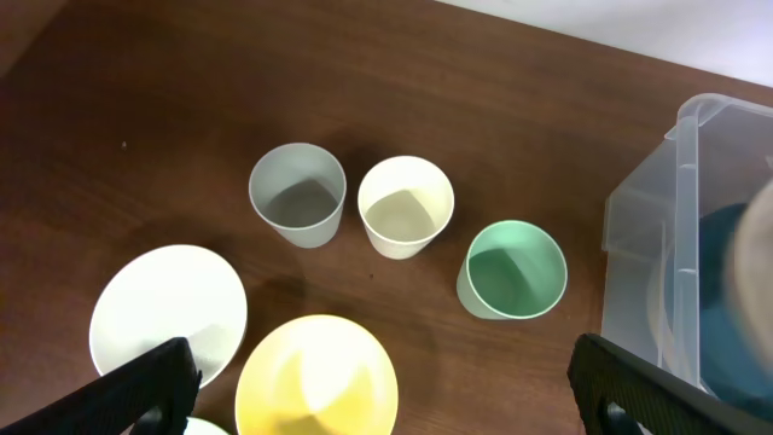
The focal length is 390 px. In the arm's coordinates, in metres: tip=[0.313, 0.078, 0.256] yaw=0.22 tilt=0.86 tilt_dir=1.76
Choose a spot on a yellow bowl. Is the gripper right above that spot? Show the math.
Yellow bowl: pixel (317, 381)
Spot straight below the gripper: (371, 376)
Gap right in the picture ≈ -0.046 m
Gap up in the picture ≈ -0.004 m
Picture right, in the arm's axes = (cos(yaw), sin(yaw)) = (cos(0.22), sin(0.22)) = (0.976, 0.218)
Picture up, in the arm's axes = (-sin(yaw), cos(yaw)) = (-0.218, 0.976)
Move = gap right × picture right + gap up × picture up = -0.046 × (0.976, 0.218) + (-0.004) × (-0.218, 0.976) = (-0.044, -0.014) m
Target = tip + move = (0.313, 0.078) + (-0.044, -0.014) = (0.269, 0.064) m
Distance to move = √((-0.044)² + (-0.014)²) = 0.046 m
Lined up (within 0.02 m)? 0.046 ≥ 0.02, so no
